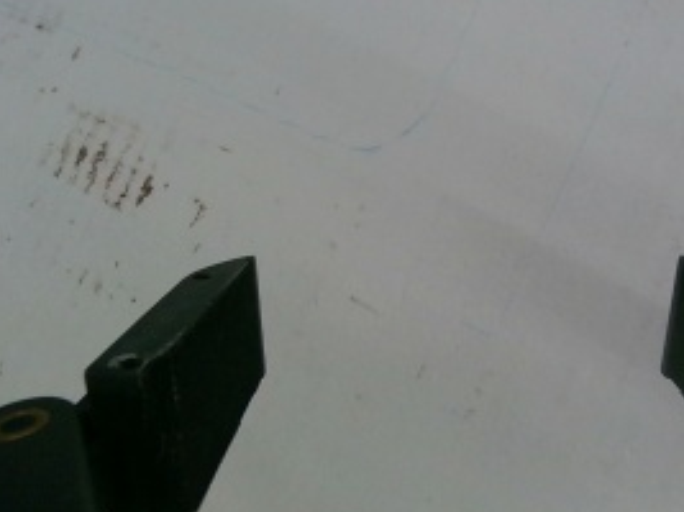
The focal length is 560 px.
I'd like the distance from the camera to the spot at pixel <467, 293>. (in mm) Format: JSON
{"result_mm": 242}
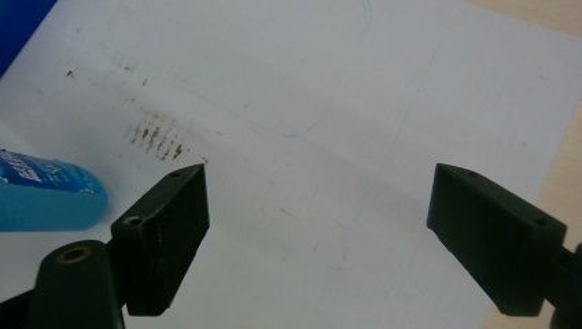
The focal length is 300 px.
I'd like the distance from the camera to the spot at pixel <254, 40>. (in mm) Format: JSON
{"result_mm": 321}
